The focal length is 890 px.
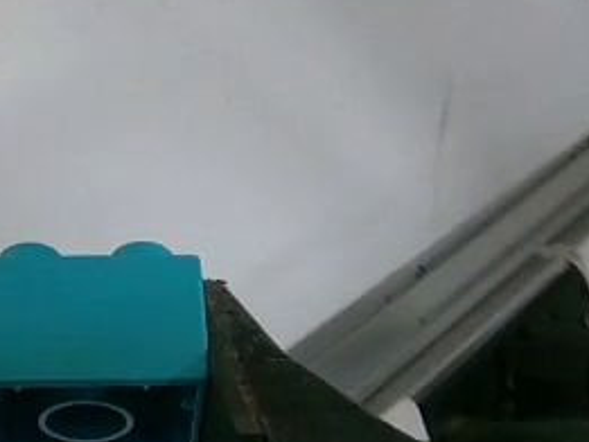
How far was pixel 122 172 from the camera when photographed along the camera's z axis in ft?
1.379

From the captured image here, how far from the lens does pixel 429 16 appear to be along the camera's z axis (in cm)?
59.9

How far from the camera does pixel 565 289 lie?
663 millimetres

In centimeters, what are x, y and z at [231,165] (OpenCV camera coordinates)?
(-3.4, -2.9, 47.0)

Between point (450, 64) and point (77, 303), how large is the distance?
52.6cm

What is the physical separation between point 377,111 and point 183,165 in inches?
6.15

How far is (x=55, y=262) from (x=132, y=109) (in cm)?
31.9

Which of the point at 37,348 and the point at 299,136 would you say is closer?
the point at 37,348

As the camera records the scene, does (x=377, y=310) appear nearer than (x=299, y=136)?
No

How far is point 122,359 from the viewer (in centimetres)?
11.1

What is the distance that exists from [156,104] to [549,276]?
0.339m

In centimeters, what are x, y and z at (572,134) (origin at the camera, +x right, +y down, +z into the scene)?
(20.5, -6.6, 71.3)

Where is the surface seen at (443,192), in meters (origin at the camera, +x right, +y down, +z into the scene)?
(0.093, -0.018, 0.594)

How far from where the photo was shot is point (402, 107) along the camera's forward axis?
57.3cm

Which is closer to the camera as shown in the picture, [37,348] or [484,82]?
[37,348]

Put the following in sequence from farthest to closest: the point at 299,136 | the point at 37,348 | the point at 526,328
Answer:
the point at 526,328, the point at 299,136, the point at 37,348

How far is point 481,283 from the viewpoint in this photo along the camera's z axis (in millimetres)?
635

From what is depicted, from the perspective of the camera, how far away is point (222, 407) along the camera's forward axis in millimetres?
102

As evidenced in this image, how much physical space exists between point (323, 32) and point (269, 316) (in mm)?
170

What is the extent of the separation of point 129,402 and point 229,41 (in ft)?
1.231

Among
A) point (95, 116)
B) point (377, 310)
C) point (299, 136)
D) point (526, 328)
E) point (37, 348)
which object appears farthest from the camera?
point (526, 328)

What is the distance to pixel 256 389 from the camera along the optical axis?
9.6 centimetres

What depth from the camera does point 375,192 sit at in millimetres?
548
